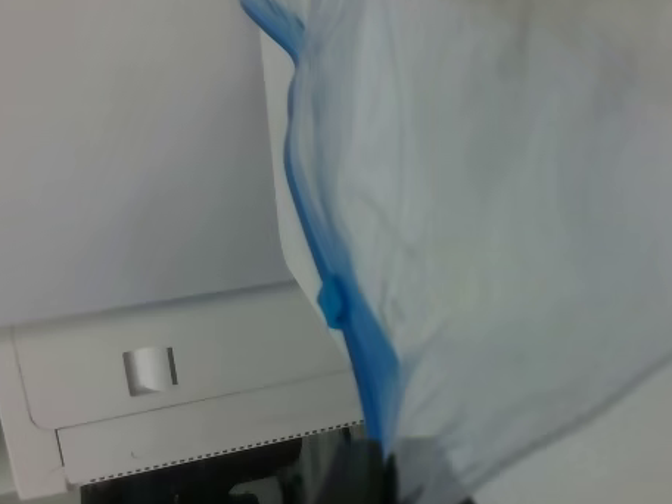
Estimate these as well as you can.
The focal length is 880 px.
[request] What distance separates pixel [120, 208] from the camera? Answer in a sentence.
[reply] The distance between the lens and pixel [120, 208] is 75.7 cm.
[request] which is deeper pixel [240, 161] or pixel [472, 24]
Answer in a sentence.
[reply] Between pixel [240, 161] and pixel [472, 24], the object deeper in the scene is pixel [240, 161].
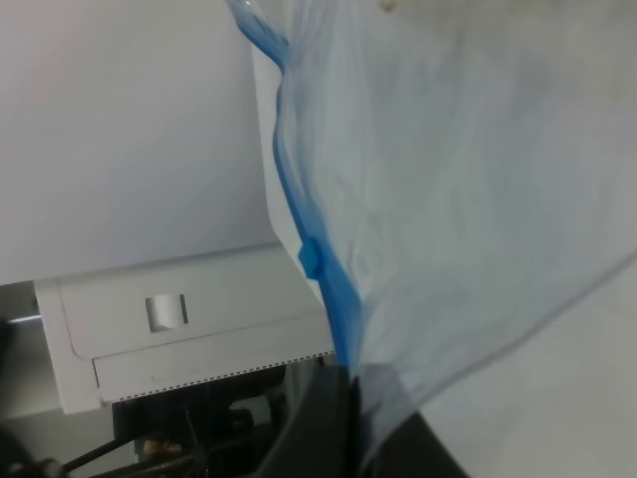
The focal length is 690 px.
[request] What distance separates pixel [112, 282] from the camera? Answer in a sentence.
[reply] The distance between the lens and pixel [112, 282] is 115.4 cm.
[request] which is deeper pixel [224, 120] or pixel [555, 72]
Answer in a sentence.
[reply] Between pixel [224, 120] and pixel [555, 72], the object deeper in the scene is pixel [224, 120].
